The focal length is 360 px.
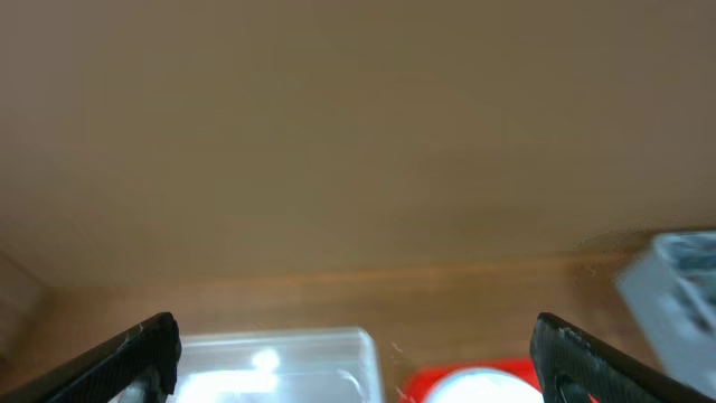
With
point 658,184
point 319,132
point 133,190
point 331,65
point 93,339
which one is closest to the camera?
point 331,65

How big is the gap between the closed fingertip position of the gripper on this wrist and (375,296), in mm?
497

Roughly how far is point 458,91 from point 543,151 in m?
0.15

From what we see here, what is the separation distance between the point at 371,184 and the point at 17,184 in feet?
1.41

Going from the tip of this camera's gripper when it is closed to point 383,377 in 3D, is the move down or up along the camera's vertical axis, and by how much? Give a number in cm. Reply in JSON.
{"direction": "down", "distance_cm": 20.5}

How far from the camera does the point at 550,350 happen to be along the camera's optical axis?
8.6 centimetres

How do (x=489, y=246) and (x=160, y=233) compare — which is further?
(x=489, y=246)

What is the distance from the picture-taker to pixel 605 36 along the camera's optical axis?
336 millimetres

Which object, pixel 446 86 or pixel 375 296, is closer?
pixel 446 86

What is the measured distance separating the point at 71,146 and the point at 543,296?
25.77 inches

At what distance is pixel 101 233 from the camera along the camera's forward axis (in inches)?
19.91

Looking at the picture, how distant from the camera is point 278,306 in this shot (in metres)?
0.58

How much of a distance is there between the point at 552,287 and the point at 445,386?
240mm

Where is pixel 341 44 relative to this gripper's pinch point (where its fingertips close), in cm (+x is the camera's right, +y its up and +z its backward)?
(-1.5, 17.8, -23.5)

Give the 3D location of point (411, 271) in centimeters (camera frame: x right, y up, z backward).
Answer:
(8.6, -11.4, -60.4)

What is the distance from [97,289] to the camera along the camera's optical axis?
61.2 centimetres

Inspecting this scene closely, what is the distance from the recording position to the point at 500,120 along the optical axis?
0.40 m

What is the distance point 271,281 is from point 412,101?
389mm

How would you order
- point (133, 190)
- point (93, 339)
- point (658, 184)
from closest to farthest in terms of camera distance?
point (133, 190) → point (658, 184) → point (93, 339)

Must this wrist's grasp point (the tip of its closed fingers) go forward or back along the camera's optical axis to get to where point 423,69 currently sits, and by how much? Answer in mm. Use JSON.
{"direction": "forward", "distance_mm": 257}

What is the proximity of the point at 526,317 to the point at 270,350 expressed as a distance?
37.9 cm

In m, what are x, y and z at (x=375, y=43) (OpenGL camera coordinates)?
(0.015, 0.146, -0.331)

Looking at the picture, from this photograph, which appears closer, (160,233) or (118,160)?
(118,160)

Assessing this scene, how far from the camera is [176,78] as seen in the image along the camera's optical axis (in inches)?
13.64

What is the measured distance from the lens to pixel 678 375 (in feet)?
1.52

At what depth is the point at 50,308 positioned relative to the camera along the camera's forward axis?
0.61 meters

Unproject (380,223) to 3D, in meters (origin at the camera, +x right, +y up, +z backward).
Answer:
(0.031, -0.029, -0.518)
